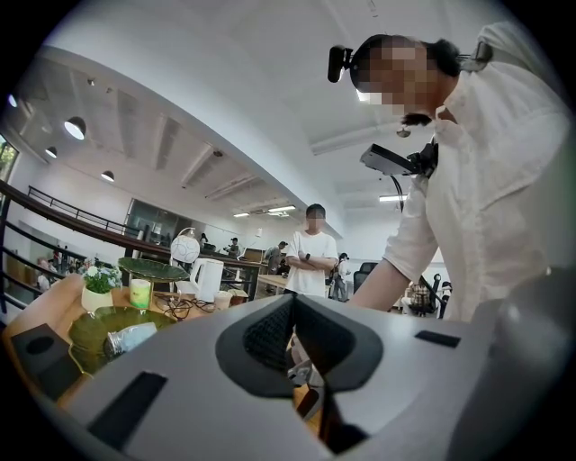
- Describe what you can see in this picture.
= Your dark gripper fingers are in front of a wooden table with a potted plant, a green leaf-shaped dish and other items, while a person in a white shirt wearing head-mounted gear leans in on the right and other people are in the large white room behind.
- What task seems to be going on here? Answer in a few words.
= Handling tabletop items with a gripper
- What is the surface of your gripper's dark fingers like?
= The inner side of the dark fingers has a fine, textured, grid-like pattern.
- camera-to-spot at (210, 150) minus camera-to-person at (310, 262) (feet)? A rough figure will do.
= 6
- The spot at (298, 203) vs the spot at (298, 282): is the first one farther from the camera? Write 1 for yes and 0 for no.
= 1
